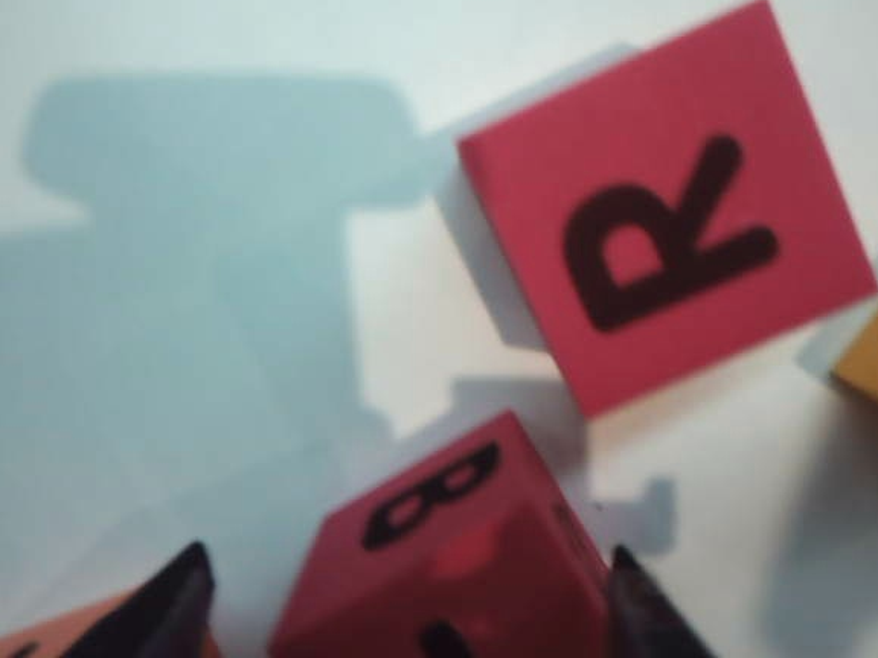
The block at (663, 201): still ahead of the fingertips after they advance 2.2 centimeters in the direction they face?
Yep
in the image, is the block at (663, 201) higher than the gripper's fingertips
Yep.
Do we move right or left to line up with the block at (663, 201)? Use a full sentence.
In the photo, the block at (663, 201) is found to the right of the gripper.
